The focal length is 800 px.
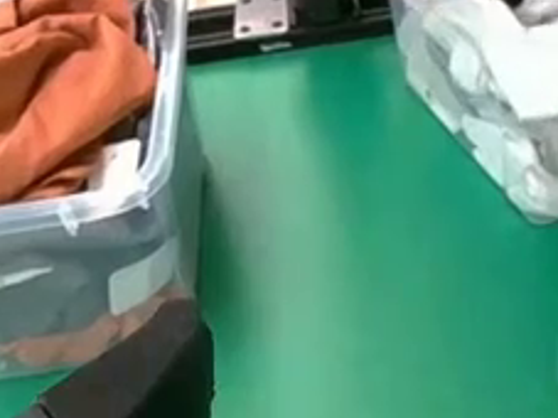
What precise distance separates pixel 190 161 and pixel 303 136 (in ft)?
0.410

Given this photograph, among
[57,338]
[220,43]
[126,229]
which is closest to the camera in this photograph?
[126,229]

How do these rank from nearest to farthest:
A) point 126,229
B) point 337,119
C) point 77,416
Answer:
1. point 77,416
2. point 126,229
3. point 337,119

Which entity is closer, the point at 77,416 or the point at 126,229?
the point at 77,416

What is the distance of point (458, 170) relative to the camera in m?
0.593

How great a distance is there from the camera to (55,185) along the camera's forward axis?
0.449m

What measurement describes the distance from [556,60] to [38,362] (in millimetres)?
362

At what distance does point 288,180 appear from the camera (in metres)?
0.620

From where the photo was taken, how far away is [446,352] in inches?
18.79

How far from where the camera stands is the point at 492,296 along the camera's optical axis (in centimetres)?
50.3

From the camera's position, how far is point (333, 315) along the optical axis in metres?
0.514

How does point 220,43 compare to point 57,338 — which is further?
point 220,43

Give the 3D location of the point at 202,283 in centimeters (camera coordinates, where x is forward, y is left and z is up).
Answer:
(55.5, 5.2, -5.2)

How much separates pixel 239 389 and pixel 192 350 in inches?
15.95

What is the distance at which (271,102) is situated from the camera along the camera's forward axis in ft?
2.295

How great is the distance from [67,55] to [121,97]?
52mm

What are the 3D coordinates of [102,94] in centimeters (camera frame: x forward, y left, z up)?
(46.7, 10.2, 6.6)

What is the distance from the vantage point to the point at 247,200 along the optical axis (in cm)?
61.1

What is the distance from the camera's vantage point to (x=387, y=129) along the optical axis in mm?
645

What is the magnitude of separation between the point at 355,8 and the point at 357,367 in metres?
0.396

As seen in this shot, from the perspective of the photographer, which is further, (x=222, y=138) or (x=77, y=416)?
(x=222, y=138)

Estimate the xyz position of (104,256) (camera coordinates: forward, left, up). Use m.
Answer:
(0.440, 0.095, -0.026)

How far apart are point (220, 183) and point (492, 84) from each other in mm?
231
